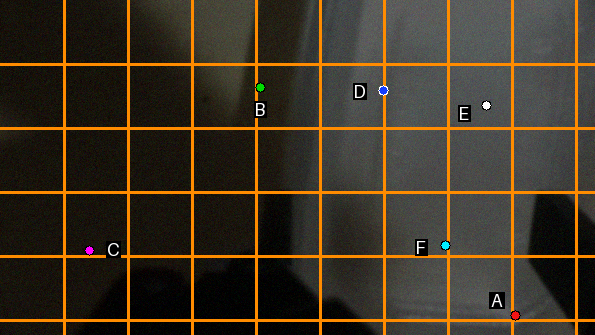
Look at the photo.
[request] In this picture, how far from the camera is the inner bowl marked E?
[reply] The camera is 27.4 cm from the inner bowl marked E.
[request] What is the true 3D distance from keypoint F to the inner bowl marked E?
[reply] Estimated: 6.8 cm.
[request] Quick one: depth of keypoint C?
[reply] Around 29.2 cm.
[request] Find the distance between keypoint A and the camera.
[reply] 29.6 cm from the camera.
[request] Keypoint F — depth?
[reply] 28.8 cm from the camera.
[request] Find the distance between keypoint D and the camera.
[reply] The camera is 27.0 cm from keypoint D.
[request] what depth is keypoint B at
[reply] About 28.1 cm from the camera.
